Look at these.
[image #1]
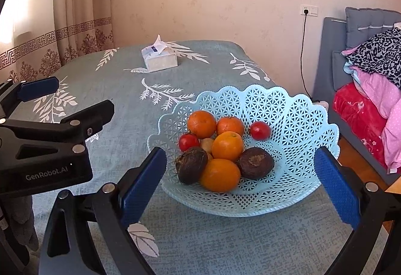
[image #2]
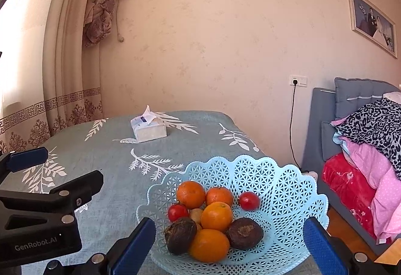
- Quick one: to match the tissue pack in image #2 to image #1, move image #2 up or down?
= up
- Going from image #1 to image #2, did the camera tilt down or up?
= up
